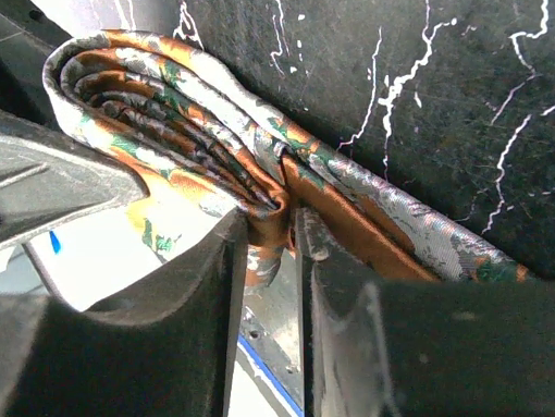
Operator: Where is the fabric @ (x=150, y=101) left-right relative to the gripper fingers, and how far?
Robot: left 43 mm
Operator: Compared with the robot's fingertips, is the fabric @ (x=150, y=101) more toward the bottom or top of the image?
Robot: top
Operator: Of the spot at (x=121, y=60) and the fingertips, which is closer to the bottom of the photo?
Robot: the fingertips
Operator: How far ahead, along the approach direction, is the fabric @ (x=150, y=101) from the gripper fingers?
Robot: 43 mm
